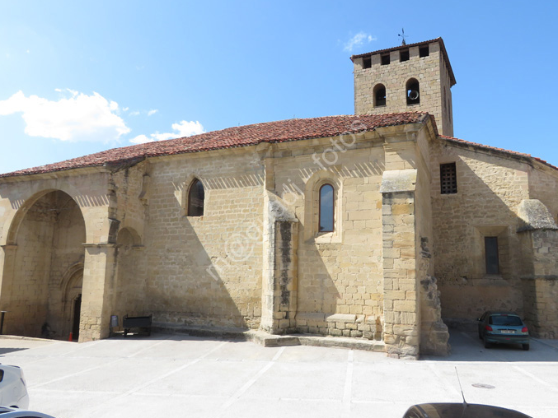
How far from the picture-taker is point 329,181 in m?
13.1

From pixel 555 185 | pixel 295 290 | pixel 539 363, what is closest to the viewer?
pixel 539 363

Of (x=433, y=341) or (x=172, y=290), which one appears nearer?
(x=433, y=341)

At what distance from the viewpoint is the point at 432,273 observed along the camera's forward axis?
1388cm

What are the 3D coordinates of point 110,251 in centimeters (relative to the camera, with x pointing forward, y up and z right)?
(1418, -153, -608)

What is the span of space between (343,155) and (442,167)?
5484 millimetres

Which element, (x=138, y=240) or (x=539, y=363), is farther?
(x=138, y=240)

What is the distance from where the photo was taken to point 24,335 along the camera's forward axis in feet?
53.9

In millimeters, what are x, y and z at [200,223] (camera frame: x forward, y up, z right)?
(14856, -544, -2966)

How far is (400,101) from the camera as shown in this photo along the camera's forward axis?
20.2m

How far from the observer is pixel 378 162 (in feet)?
40.2

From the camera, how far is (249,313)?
44.7 ft

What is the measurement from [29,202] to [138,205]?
484 centimetres

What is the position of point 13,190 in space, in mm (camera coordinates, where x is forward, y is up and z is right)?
(16535, 779, -11094)

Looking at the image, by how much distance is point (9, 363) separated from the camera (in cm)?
1104

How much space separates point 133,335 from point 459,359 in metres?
10.9

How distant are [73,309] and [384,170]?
1435cm

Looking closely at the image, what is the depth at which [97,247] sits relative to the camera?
14285mm

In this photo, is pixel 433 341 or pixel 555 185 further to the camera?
pixel 555 185

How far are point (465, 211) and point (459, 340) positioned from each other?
16.1 feet

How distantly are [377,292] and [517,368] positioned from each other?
153 inches

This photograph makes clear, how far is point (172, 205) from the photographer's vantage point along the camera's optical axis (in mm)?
15501

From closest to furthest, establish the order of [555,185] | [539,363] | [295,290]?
[539,363] → [295,290] → [555,185]
